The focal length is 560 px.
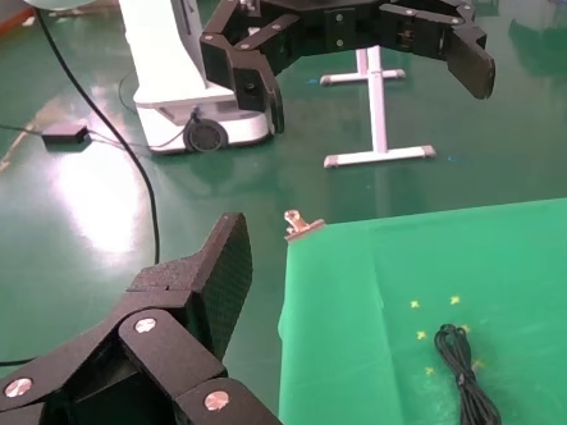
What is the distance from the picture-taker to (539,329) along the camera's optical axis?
0.653 meters

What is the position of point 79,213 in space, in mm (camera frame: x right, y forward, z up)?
(-415, 1259, 0)

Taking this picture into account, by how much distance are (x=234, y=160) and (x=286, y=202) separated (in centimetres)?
26.8

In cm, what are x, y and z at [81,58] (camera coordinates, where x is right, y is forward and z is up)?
(-75.5, 228.1, 59.0)

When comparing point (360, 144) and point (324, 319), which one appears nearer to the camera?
point (324, 319)

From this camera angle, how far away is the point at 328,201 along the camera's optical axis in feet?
3.854

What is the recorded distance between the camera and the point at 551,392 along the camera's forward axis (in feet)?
1.931

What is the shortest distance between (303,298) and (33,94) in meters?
1.545

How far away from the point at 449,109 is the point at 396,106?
0.152 metres

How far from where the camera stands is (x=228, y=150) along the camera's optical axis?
4.674 ft

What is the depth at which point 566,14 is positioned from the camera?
2141mm

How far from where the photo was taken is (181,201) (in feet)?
4.058

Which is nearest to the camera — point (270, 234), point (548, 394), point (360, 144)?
point (548, 394)

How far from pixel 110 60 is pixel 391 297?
5.897 feet

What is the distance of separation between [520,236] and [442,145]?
1.862 ft

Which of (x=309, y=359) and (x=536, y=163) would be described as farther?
(x=536, y=163)

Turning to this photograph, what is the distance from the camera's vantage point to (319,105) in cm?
161.0

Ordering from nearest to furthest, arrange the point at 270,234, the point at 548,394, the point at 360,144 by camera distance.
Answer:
1. the point at 548,394
2. the point at 270,234
3. the point at 360,144

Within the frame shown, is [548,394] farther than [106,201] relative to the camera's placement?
No

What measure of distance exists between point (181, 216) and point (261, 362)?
47.1 cm

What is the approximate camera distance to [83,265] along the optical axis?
1.093 m

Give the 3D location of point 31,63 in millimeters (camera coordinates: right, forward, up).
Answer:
(-933, 2292, 566)

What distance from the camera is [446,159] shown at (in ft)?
4.179
